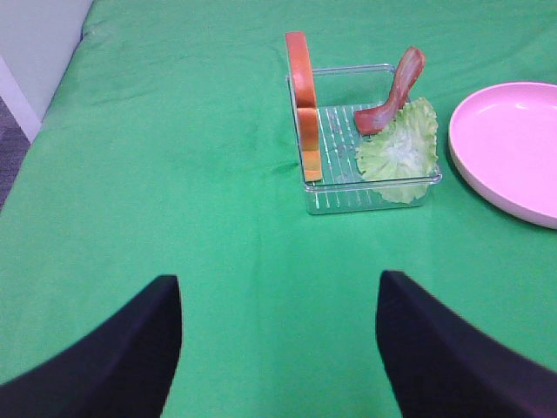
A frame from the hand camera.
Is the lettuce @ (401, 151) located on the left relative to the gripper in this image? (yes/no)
no
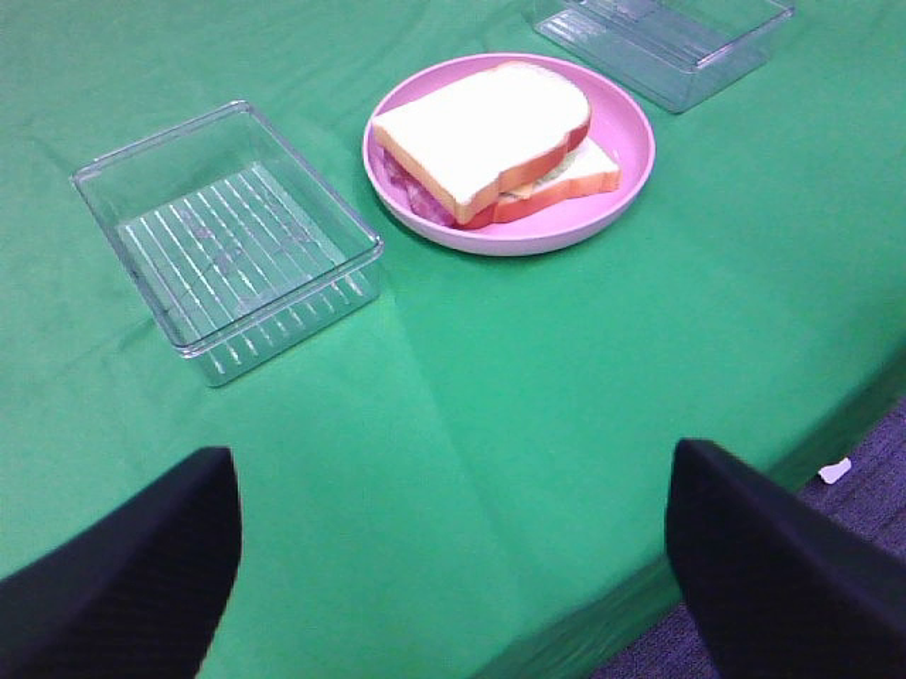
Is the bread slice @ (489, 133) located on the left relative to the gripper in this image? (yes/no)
no
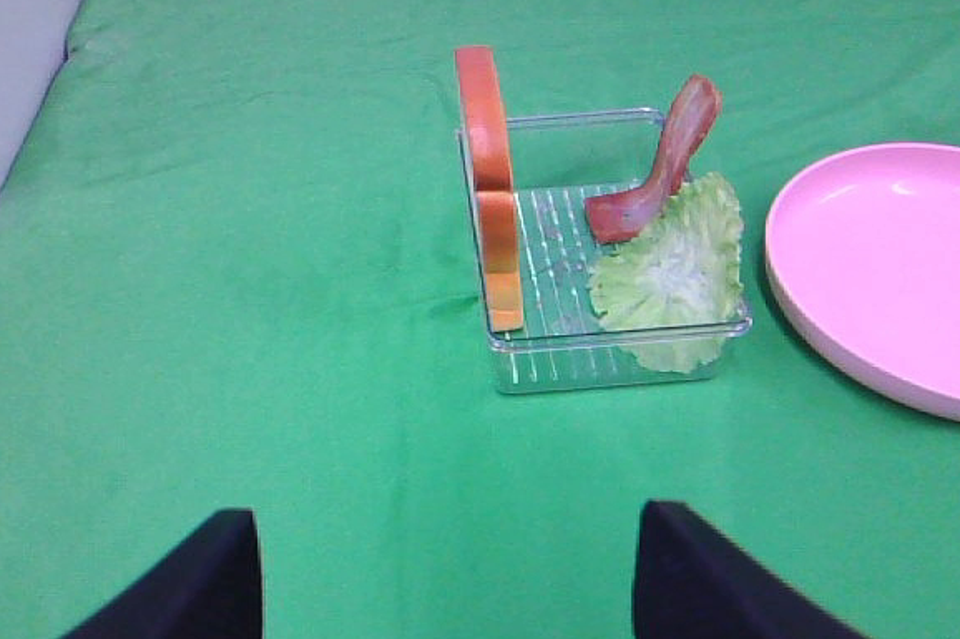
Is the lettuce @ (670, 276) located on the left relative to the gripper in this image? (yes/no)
no
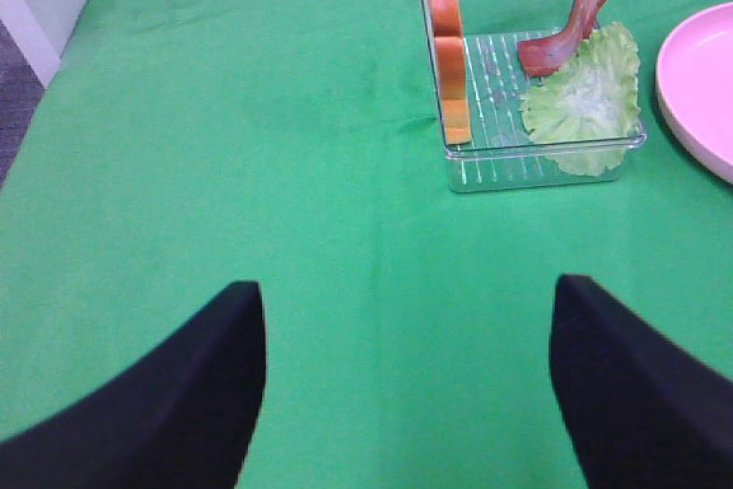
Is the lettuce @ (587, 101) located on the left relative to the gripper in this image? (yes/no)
no
